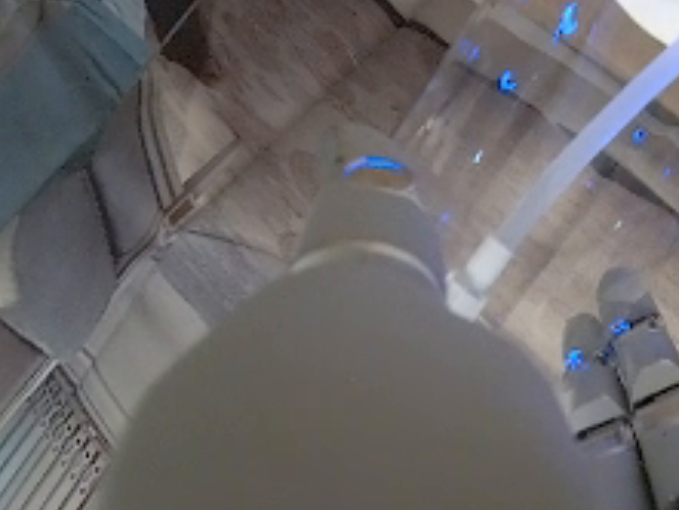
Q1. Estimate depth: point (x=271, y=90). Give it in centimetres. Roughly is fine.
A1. I'd say 57 centimeters.

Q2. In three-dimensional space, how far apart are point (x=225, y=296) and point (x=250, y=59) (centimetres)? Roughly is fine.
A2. It comes to 18 centimeters.

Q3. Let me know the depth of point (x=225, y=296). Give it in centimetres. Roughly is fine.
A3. Close to 52 centimeters.

